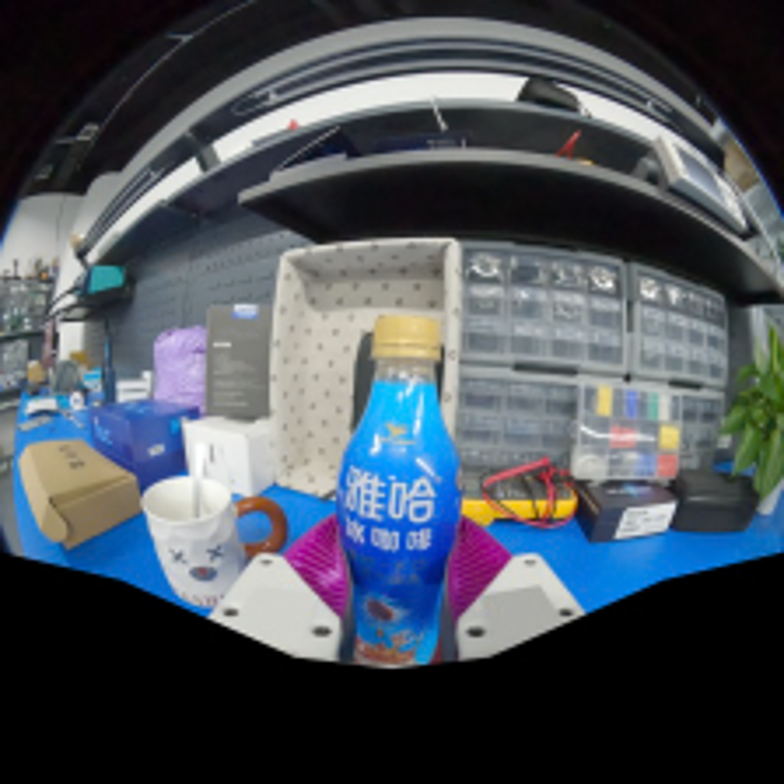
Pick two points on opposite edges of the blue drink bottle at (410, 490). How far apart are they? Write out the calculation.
Physical size ≈ 4.6 cm
Edge pixels: (337, 490), (460, 490)
Apparent size = 460 - 337 = 123 px
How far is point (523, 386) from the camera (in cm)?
41.3
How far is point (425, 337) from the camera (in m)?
0.109
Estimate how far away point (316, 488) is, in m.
0.417
